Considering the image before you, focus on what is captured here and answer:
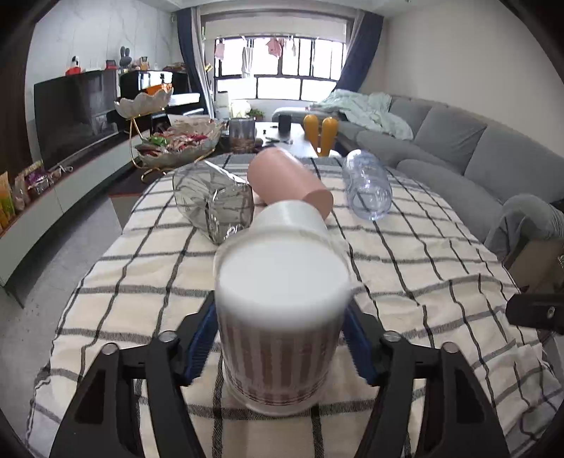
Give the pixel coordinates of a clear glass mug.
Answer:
[215, 200]

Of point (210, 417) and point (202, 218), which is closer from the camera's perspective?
point (210, 417)

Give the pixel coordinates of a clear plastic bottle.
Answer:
(366,185)

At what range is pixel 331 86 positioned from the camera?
3.736 metres

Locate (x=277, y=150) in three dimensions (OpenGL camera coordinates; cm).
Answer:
(-0.3, 11.7, -27.1)

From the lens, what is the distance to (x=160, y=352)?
0.060 m

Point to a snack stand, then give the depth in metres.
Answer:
(176,140), 0.590 metres

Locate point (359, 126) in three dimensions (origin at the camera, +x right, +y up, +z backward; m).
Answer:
(0.737, 1.047, -1.715)

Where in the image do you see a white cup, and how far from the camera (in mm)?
(289, 218), 155 mm

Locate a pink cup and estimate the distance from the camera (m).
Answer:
(289, 179), 0.237 m

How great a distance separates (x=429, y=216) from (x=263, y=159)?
11.29 inches

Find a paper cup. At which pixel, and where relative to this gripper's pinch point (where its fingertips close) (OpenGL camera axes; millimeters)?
(278, 331), offset (0, 4, 62)

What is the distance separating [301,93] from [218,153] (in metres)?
4.245

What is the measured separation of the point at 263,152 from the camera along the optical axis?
26.9 centimetres

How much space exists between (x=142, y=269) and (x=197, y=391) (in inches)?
5.34

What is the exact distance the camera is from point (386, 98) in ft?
6.657

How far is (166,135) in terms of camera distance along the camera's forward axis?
0.645 metres

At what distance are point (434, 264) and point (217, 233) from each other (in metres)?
0.254

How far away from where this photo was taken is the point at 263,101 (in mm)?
3973

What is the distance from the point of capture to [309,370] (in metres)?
0.085

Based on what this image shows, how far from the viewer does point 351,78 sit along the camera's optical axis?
8.072 ft

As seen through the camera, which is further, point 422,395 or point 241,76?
point 241,76

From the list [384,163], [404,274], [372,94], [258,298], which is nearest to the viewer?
[258,298]
